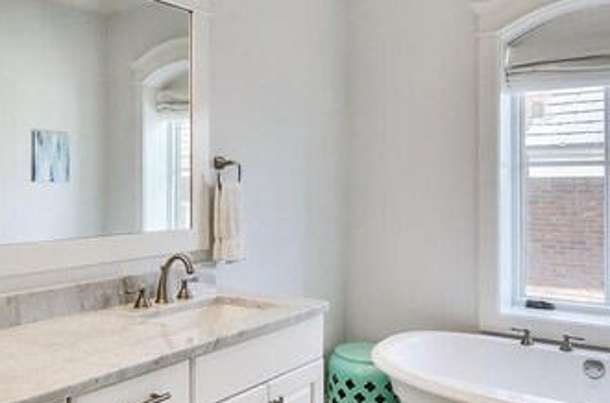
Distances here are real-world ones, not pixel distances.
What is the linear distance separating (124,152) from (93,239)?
1.14 feet

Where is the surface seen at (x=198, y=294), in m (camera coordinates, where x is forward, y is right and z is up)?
(2.36, -0.42, -0.36)

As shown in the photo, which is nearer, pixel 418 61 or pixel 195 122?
pixel 195 122

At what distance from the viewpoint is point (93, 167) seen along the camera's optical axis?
2078mm

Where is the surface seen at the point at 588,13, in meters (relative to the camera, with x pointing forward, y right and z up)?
(3.05, 1.40, 0.94)

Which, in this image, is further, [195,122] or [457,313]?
[457,313]

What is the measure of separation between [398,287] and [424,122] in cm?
94

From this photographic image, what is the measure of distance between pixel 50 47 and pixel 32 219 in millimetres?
585

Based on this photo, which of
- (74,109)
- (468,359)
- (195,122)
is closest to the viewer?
(74,109)

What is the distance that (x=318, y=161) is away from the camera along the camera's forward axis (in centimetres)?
333

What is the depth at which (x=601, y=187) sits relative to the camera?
3.13m

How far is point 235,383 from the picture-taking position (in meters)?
1.84

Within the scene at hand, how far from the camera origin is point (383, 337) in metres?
3.53

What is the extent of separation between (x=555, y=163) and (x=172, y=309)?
215cm

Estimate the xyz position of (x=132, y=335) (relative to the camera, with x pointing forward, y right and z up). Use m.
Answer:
(1.72, -0.50, -0.39)

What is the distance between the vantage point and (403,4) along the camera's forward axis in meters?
3.39

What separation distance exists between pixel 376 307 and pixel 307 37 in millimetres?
1584

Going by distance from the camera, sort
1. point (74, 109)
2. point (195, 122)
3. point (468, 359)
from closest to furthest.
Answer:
1. point (74, 109)
2. point (195, 122)
3. point (468, 359)

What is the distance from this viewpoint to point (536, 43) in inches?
124

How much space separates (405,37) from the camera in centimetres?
339

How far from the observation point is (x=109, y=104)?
212 centimetres

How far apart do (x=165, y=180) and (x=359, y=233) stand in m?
1.54
